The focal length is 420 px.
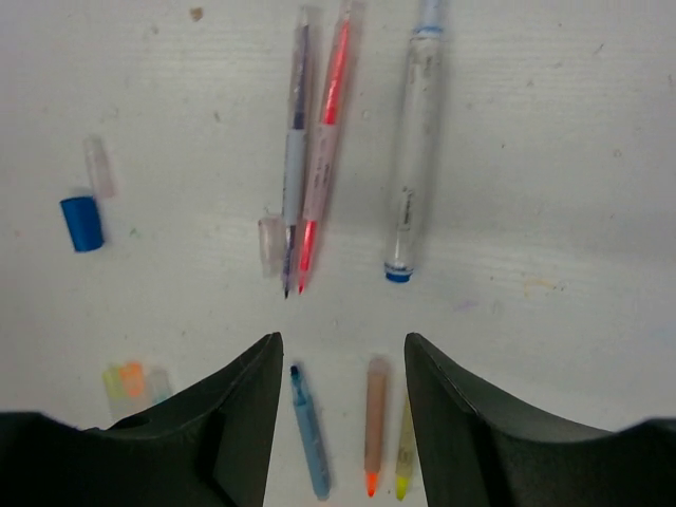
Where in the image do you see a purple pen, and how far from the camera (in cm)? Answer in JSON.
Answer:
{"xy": [297, 148], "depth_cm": 20.1}

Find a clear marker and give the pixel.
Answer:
(412, 158)

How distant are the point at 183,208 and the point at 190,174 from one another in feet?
0.067

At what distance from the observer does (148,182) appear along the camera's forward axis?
0.231 metres

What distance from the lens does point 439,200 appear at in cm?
20.7

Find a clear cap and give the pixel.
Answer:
[270, 243]

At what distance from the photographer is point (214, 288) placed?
248 mm

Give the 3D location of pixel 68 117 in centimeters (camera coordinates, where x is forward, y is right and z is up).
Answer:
(22.6, -15.3, 7.9)

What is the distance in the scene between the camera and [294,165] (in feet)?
0.671

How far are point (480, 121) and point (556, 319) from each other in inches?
4.33

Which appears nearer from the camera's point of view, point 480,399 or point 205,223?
point 480,399

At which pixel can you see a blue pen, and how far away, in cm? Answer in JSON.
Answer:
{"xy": [310, 433], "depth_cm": 26.4}

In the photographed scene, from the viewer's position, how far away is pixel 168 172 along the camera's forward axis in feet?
0.745

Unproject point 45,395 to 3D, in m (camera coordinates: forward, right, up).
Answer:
(0.308, -0.226, -0.102)

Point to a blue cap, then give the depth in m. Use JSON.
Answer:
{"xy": [81, 223], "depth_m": 0.236}

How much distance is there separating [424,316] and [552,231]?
79 mm

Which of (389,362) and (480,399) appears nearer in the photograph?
(480,399)

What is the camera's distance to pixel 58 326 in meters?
0.281

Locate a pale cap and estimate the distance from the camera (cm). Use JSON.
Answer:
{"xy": [98, 167], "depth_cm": 23.4}

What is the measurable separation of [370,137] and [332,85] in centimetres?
3.0

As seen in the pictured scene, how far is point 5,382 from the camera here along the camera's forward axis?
1.020 ft

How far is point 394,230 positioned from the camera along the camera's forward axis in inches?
8.22
